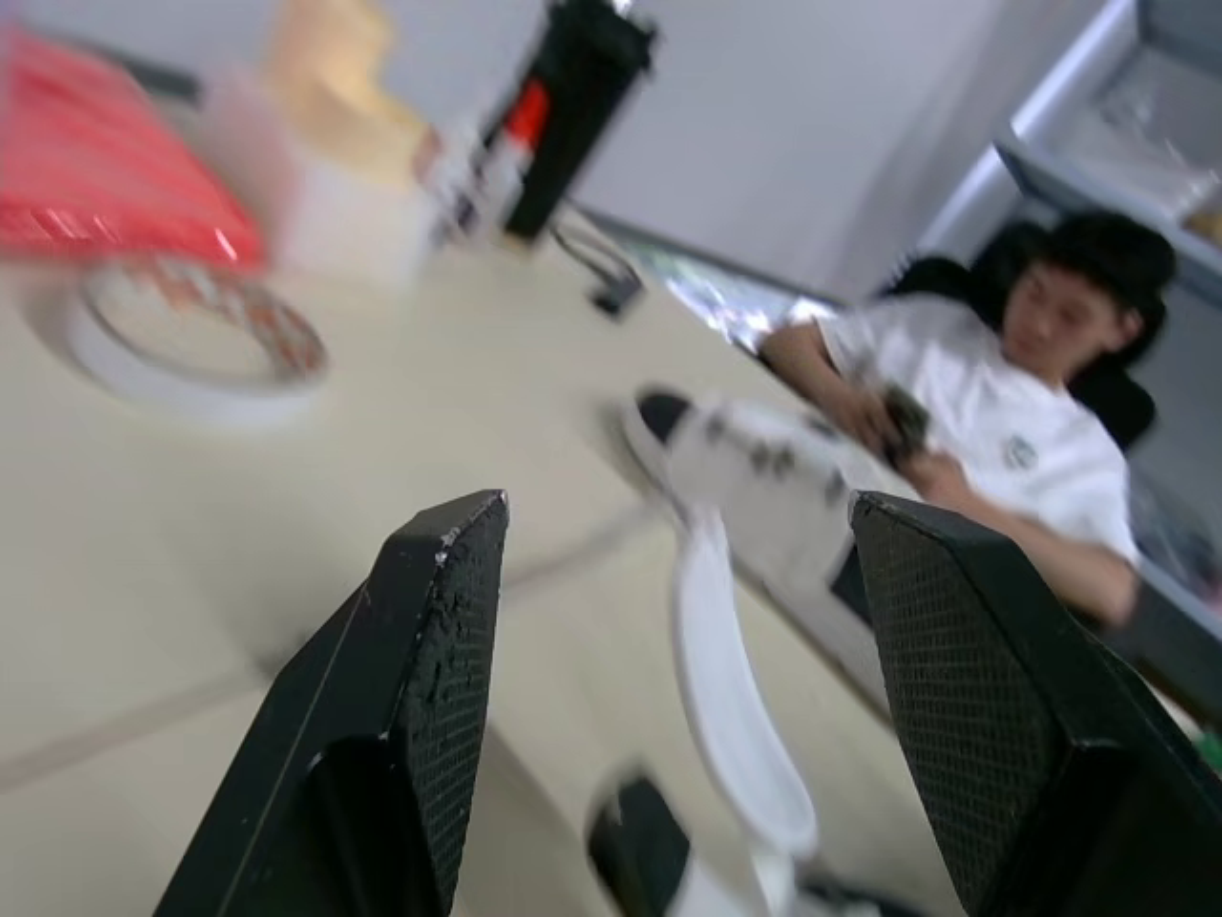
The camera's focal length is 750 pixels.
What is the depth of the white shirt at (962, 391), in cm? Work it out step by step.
Actual size ≈ 51.7 cm
Edge pixels: (865, 309), (1131, 533)
Size in the image = √((1131 - 865)² + (533 - 309)²) = 348 px
Distance from the camera = focal length × actual size / size in the image = 750 × 51.7 / 348 = 111.4 cm
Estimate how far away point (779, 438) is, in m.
0.367
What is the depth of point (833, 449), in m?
0.366
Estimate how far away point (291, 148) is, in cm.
34.8
